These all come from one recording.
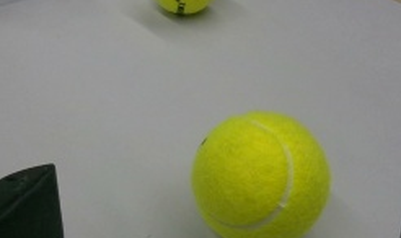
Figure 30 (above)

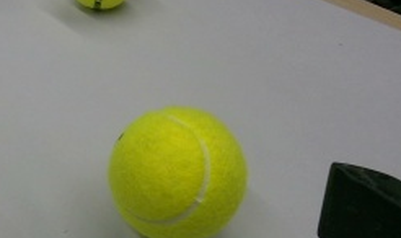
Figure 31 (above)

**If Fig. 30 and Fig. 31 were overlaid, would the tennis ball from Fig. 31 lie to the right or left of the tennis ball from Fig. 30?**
Left.

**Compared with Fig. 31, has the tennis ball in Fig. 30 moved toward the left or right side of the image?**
Right.

